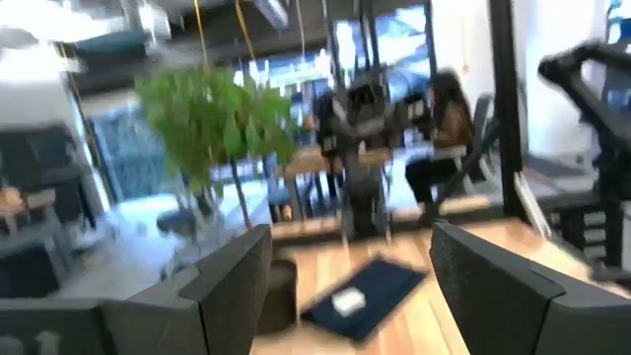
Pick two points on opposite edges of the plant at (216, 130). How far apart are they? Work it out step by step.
Real size ≈ 18.5 cm
Opposite edges: (137, 82), (260, 157)
Size in the image = √((260 - 137)² + (157 - 82)²) = 144 px
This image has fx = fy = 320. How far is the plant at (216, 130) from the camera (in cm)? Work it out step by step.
Distance = focal length × real size / size in the image = 320 × 18.5 / 144 = 41.1 cm
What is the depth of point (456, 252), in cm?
8.7
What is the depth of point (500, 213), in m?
0.79
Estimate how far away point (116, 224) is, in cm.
412.4
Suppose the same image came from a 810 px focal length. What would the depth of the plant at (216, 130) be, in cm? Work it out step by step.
Distance = focal length × real size / size in the image = 810 × 18.5 / 144 = 104.1 cm
